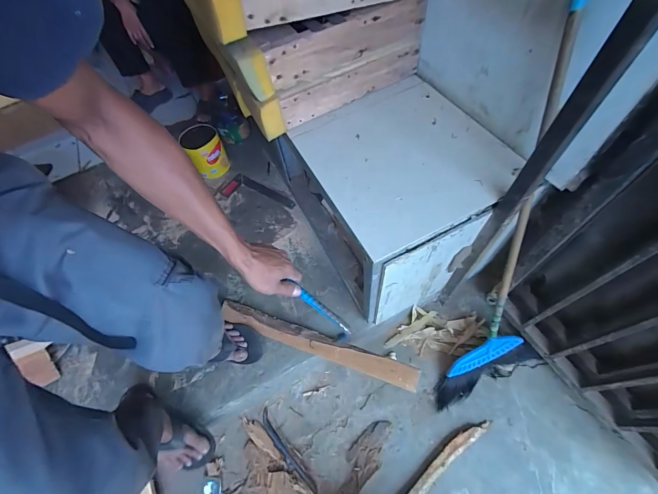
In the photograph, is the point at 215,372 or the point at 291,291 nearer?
the point at 291,291

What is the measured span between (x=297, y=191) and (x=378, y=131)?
477 mm

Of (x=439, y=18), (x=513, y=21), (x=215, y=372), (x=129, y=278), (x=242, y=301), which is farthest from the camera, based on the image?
(x=242, y=301)

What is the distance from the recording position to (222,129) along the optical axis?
3.999 ft

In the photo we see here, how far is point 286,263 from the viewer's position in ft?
1.626

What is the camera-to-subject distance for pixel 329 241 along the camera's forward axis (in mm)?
1000

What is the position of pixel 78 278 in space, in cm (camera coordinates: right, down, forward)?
(-36.1, 4.6, 42.7)

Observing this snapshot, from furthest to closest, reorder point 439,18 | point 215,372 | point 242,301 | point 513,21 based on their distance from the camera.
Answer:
point 242,301 → point 215,372 → point 439,18 → point 513,21

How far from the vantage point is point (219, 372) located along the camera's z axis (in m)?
0.843

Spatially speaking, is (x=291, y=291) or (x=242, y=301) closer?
(x=291, y=291)

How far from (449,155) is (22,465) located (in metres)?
0.823

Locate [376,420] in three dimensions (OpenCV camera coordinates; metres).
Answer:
(0.137, 0.506, 0.867)

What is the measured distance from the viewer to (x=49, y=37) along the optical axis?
199 mm

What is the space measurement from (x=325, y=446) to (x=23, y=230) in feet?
2.792

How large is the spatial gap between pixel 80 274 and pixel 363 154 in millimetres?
562

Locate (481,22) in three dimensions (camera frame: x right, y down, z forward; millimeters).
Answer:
(317, -465, 616)

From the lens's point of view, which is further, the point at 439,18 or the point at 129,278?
the point at 439,18

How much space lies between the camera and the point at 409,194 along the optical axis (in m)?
0.610

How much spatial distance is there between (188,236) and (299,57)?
75.8 centimetres

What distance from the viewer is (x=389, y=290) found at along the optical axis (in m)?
0.682

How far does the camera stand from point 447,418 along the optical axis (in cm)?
85.7

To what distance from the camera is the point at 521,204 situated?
1.793 ft

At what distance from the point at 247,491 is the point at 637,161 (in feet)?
3.703
